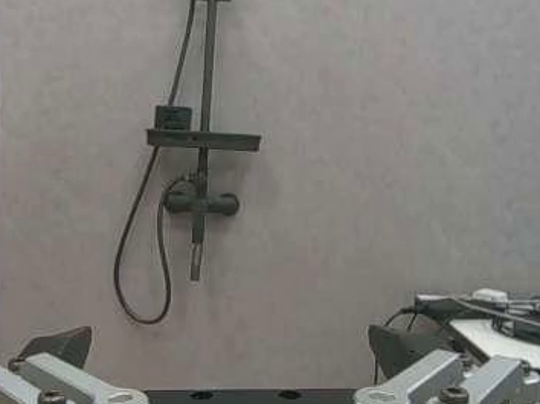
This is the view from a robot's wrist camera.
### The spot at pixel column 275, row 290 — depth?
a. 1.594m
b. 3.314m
a

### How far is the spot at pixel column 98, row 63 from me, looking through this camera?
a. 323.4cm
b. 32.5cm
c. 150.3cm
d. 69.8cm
c

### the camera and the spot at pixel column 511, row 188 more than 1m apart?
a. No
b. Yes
b

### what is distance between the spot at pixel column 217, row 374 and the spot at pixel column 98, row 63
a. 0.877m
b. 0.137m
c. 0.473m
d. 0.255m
a

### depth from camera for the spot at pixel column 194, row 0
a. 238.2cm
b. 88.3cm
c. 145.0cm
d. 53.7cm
c

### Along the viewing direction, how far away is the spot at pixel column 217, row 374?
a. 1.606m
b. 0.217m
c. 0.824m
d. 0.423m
a

